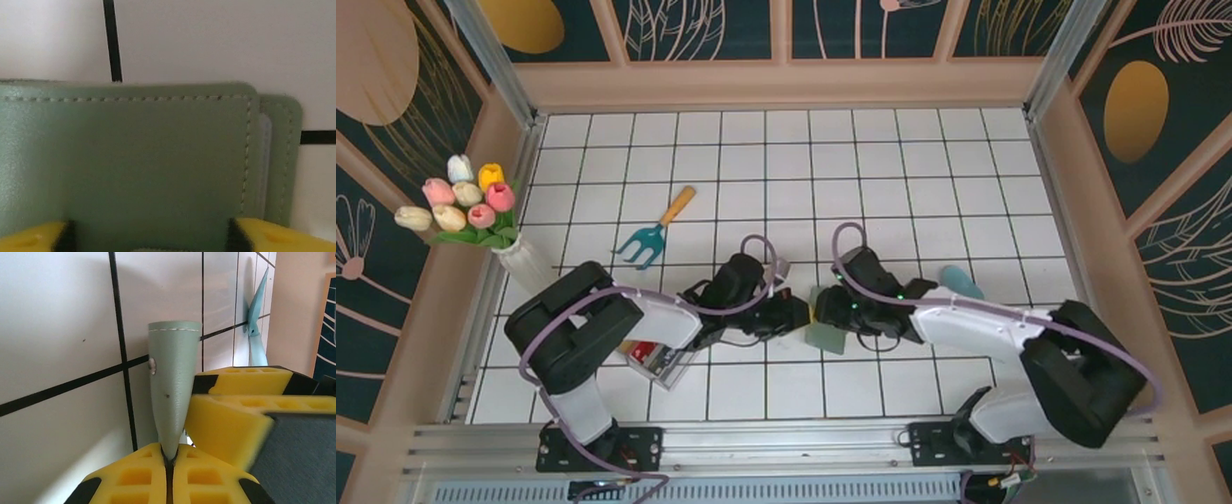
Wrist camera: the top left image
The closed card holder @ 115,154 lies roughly 2.4 cm from the fingertips.
